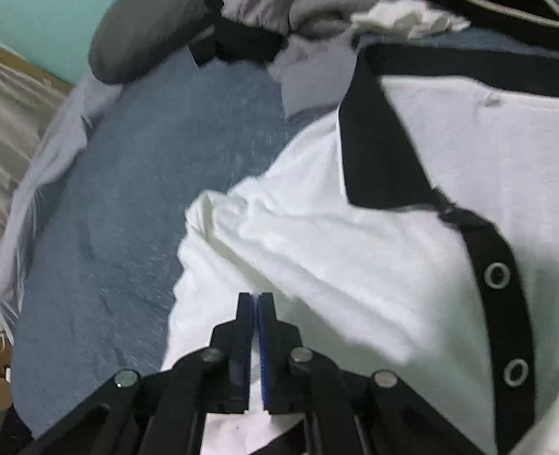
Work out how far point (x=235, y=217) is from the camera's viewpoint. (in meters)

Approximately 0.173 m.

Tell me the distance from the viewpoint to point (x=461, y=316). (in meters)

About 0.093 m.

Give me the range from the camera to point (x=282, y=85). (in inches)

Roughly 8.9 in.

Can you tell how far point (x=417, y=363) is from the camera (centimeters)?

It's 9.4 cm away.

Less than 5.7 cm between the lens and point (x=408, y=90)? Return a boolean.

false

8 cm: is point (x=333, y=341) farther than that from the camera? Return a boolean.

true

